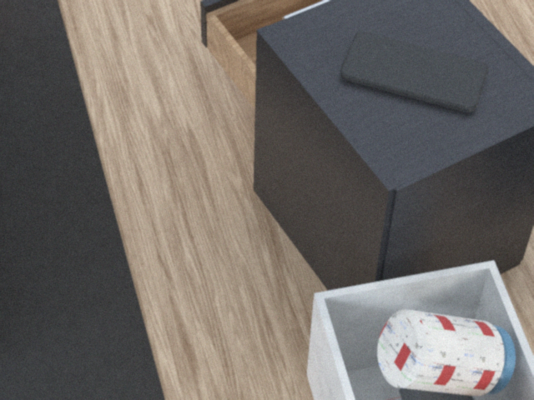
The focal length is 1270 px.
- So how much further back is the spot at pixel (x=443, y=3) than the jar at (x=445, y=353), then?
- The range offset of the spot at pixel (x=443, y=3) beyond the jar at (x=445, y=353) is 0.20 metres.
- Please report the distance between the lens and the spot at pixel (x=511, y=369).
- The depth at the spot at pixel (x=511, y=369) is 1.30 metres.
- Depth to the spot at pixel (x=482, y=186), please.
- Looking through the camera, the spot at pixel (x=482, y=186) is about 1.37 metres away.
